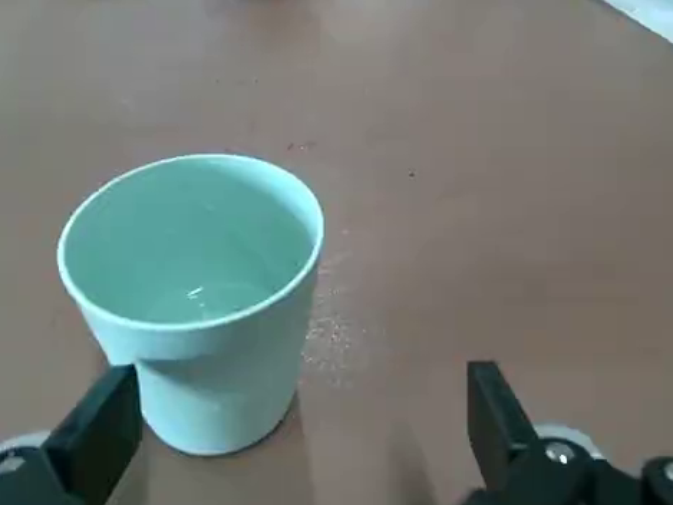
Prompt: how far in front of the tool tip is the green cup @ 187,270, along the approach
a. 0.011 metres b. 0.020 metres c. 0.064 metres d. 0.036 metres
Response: c

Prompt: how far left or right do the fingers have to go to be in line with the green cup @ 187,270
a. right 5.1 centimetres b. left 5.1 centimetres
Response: b

